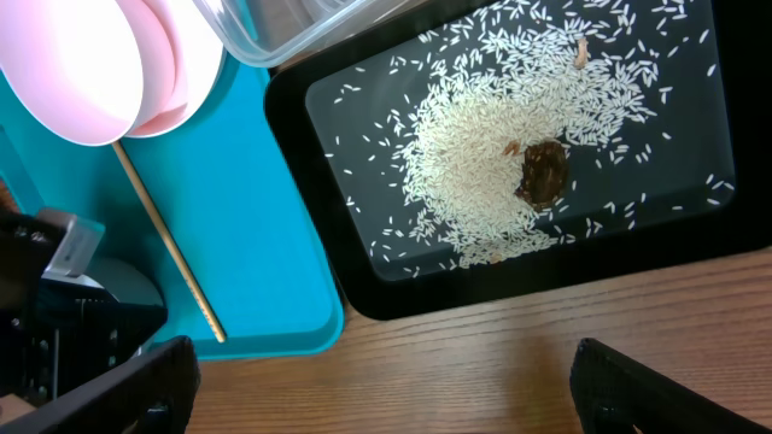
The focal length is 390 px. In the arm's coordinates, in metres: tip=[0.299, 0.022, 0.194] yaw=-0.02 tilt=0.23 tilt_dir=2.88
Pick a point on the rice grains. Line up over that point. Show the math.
Rice grains: at (465, 181)
Going straight down, the gripper lands at: (446, 164)
Offset right in the picture ≈ 0.014 m
Offset up in the picture ≈ -0.012 m
Picture right, in the arm's axes = (cos(yaw), sin(yaw)) = (cos(-0.02), sin(-0.02)) = (1.000, -0.020)
Picture up, in the arm's axes = (-sin(yaw), cos(yaw)) = (0.020, 1.000)
Move = offset right × picture right + offset up × picture up = 0.014 × (1.000, -0.020) + (-0.012) × (0.020, 1.000) = (0.014, -0.012) m
Target = tip + move = (0.299, 0.022) + (0.014, -0.012) = (0.313, 0.010) m
Length of the move = √(0.014² + (-0.012)²) = 0.018 m
Lined up to begin with (within 0.02 m)? 0.018 < 0.02, so yes
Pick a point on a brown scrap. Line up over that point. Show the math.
Brown scrap: at (544, 172)
Going straight down, the gripper lands at: (446, 164)
Offset right in the picture ≈ 0.062 m
Offset up in the picture ≈ 0.003 m
Picture right, in the arm's axes = (cos(yaw), sin(yaw)) = (cos(-0.02), sin(-0.02)) = (1.000, -0.020)
Picture up, in the arm's axes = (-sin(yaw), cos(yaw)) = (0.020, 1.000)
Move = offset right × picture right + offset up × picture up = 0.062 × (1.000, -0.020) + 0.003 × (0.020, 1.000) = (0.062, 0.002) m
Target = tip + move = (0.299, 0.022) + (0.062, 0.002) = (0.361, 0.024) m
Length of the move = √(0.062² + 0.002²) = 0.062 m
Lined up to begin with (within 0.02 m)? 0.062 ≥ 0.02, so no
